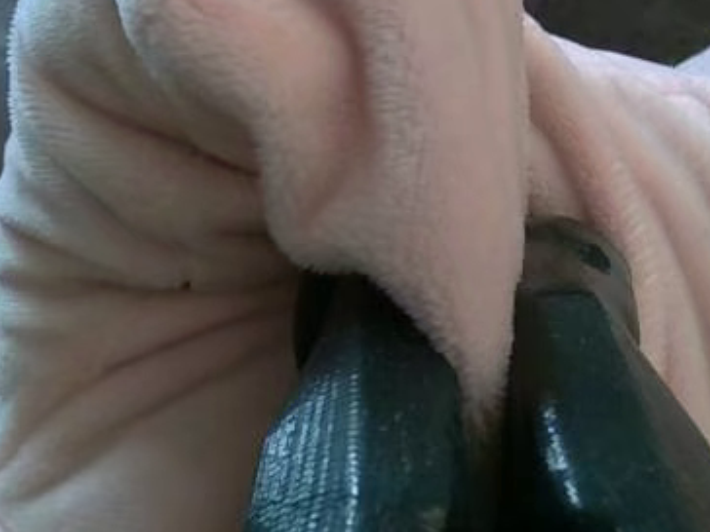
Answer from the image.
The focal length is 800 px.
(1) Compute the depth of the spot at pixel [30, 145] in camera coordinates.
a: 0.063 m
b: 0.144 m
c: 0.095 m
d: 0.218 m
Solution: c: 0.095 m
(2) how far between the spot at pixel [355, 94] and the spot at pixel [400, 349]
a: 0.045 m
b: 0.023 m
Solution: b: 0.023 m
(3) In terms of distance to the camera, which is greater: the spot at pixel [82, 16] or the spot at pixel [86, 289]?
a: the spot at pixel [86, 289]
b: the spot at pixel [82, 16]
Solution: a: the spot at pixel [86, 289]
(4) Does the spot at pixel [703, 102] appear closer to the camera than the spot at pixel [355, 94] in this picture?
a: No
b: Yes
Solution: a: No
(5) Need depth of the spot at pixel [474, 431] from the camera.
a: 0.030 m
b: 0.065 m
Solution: b: 0.065 m
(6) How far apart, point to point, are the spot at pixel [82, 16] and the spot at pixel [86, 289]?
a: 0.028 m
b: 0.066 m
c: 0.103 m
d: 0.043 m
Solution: d: 0.043 m
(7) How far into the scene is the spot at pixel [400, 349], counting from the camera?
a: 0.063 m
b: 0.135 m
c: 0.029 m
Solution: a: 0.063 m
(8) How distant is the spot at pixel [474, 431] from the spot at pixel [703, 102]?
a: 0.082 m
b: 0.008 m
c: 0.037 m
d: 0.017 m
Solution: a: 0.082 m
